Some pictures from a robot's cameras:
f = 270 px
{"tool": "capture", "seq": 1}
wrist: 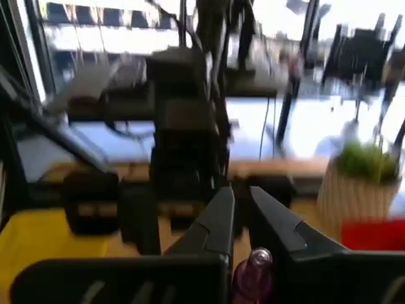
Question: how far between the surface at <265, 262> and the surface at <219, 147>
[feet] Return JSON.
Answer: {"answer_ft": 0.6}

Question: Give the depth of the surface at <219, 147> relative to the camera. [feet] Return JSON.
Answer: {"answer_ft": 0.8}

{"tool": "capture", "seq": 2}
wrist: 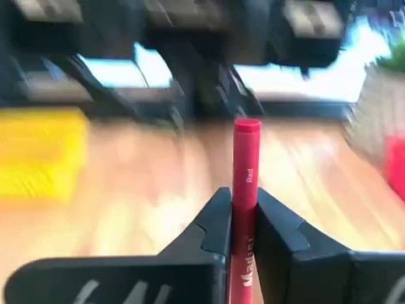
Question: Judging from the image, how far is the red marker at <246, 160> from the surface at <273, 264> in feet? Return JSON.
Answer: {"answer_ft": 0.1}

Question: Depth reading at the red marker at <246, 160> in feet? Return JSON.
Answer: {"answer_ft": 0.3}

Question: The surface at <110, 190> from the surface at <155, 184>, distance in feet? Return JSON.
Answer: {"answer_ft": 0.2}

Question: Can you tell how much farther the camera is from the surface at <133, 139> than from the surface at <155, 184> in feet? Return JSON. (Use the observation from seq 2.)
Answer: {"answer_ft": 0.3}

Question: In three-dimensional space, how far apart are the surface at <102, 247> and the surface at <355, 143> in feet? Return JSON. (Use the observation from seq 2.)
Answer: {"answer_ft": 1.3}

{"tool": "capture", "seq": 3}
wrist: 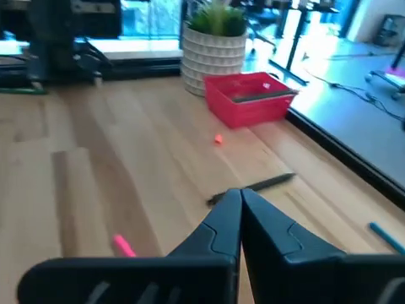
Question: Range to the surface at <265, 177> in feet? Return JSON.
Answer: {"answer_ft": 1.3}

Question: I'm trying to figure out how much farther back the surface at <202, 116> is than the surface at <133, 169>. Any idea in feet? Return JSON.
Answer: {"answer_ft": 0.4}

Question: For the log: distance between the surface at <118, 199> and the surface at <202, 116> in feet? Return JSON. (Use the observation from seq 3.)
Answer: {"answer_ft": 0.8}

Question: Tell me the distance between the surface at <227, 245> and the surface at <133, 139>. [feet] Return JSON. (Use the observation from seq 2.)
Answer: {"answer_ft": 1.3}

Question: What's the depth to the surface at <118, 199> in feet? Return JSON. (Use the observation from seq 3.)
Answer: {"answer_ft": 1.1}

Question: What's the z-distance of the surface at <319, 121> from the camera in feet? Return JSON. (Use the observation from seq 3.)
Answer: {"answer_ft": 7.7}

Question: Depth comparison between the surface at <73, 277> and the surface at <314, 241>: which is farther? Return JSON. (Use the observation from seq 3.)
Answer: {"answer": "surface at <314, 241>"}

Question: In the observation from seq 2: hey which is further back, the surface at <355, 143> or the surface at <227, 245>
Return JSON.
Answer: {"answer": "surface at <355, 143>"}

